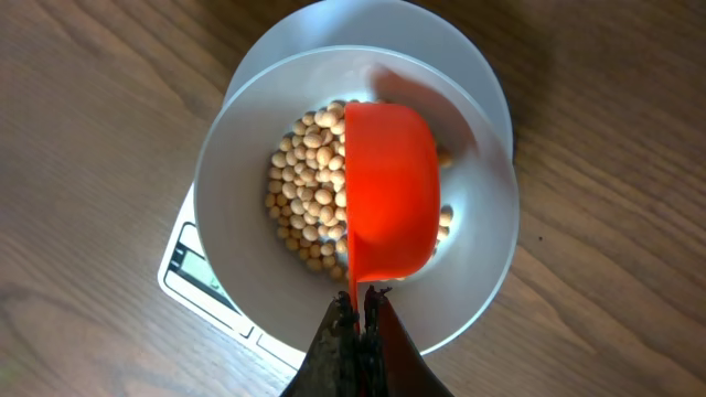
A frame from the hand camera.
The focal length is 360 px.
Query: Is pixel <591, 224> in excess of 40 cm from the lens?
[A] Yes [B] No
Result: [B]
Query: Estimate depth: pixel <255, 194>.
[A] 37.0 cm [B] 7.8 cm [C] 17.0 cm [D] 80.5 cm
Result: [C]
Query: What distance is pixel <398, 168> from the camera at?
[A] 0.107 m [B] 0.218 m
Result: [A]
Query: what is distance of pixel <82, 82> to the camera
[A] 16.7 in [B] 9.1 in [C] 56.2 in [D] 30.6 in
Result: [B]
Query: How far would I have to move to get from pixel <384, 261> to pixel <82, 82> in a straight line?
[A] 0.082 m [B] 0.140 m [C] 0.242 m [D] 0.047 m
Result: [C]
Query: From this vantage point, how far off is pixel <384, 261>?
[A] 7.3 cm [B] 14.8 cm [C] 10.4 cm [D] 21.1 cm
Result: [C]
